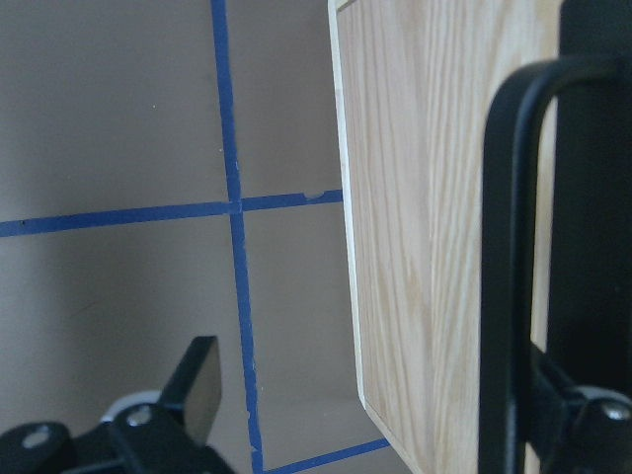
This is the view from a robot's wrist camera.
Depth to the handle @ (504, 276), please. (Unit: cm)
roughly 11.3 centimetres
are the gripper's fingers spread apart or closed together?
spread apart
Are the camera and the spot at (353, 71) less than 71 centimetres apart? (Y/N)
Y
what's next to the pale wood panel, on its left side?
a grey surface with blue lines
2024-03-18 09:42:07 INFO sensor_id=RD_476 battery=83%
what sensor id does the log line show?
the sensor id is RD_476.
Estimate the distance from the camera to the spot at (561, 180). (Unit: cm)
roughly 14.1 centimetres
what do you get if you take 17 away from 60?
60 minus 17 is 43.
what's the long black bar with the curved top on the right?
handle
